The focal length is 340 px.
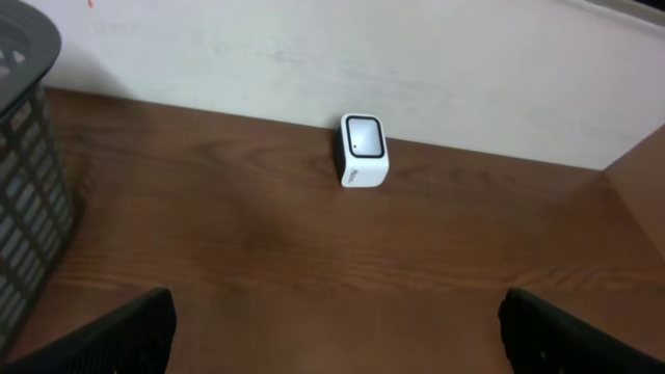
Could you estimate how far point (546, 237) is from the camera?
728mm

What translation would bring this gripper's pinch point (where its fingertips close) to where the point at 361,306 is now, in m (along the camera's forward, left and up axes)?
(0.419, -0.040, -0.148)

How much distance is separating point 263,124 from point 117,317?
622 mm

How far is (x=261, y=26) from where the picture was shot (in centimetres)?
52.6

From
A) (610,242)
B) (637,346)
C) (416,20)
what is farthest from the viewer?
(610,242)

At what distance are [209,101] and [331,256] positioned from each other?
0.367m

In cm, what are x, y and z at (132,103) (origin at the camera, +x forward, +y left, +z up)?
(60.6, 36.8, 15.2)

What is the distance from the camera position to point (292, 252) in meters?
0.532

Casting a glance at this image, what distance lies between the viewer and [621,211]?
872mm

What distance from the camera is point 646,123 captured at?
0.792 metres

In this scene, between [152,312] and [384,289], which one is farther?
[384,289]

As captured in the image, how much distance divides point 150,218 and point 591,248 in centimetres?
89.1

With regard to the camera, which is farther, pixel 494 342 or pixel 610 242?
pixel 610 242

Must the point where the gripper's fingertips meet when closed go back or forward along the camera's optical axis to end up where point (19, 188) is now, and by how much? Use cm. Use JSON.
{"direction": "forward", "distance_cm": 20.0}

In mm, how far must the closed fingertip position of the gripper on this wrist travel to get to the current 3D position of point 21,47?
358

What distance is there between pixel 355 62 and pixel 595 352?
1.926 feet

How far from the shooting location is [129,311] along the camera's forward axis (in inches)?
3.13

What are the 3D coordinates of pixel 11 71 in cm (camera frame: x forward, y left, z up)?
(25.4, 24.5, 8.8)

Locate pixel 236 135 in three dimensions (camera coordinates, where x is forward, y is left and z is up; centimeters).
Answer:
(63.4, 18.6, 9.8)

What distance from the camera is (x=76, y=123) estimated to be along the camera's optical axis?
550mm

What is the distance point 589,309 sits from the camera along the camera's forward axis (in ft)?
2.117

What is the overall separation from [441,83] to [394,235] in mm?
303

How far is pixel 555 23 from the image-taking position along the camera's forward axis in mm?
569

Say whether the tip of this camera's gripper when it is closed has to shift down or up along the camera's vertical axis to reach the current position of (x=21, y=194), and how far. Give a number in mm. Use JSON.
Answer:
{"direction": "up", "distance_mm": 27}

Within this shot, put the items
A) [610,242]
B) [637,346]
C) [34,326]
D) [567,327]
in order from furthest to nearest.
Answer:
[610,242] > [637,346] > [34,326] > [567,327]

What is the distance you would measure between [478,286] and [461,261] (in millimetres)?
51

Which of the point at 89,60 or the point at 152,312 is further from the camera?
the point at 89,60
